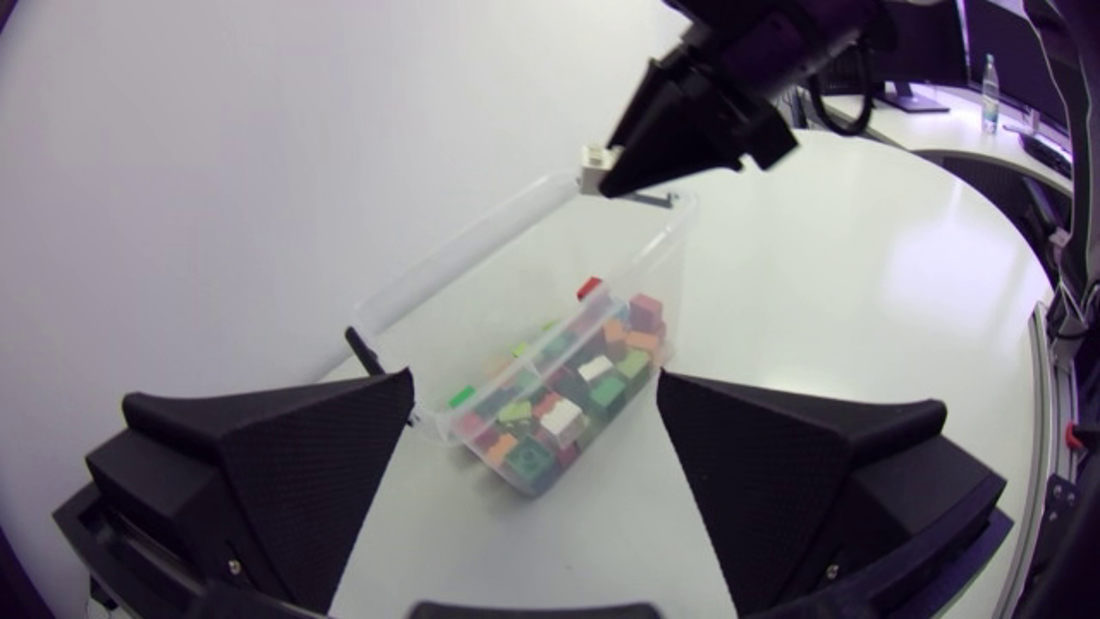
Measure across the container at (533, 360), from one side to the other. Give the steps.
True size ≈ 24.1 cm
Edge pixels: (485, 215), (624, 413)
Apparent size = √((624 - 485)² + (413 - 215)²) = 242 px
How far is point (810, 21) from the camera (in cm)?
12.5
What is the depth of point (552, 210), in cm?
43.2
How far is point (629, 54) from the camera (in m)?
0.786
